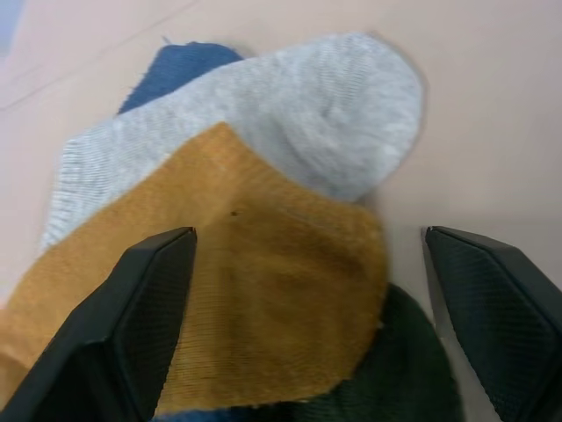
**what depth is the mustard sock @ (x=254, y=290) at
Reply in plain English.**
Roughly 95 mm from the viewpoint.

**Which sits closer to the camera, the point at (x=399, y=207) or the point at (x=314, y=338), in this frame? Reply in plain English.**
The point at (x=314, y=338) is in front.

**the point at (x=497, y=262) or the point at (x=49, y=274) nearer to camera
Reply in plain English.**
The point at (x=497, y=262) is nearer the lens.

